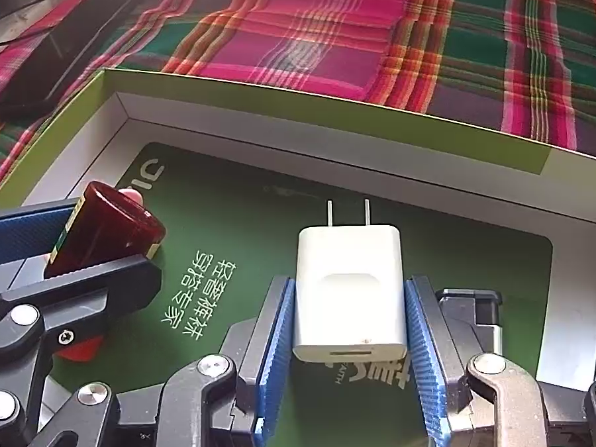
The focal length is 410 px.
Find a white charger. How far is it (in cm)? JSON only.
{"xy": [350, 273], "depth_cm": 11.8}
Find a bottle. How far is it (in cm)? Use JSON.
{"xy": [111, 226], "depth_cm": 10.7}
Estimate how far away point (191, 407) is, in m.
0.065
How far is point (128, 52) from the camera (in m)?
0.245
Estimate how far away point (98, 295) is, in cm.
9.5
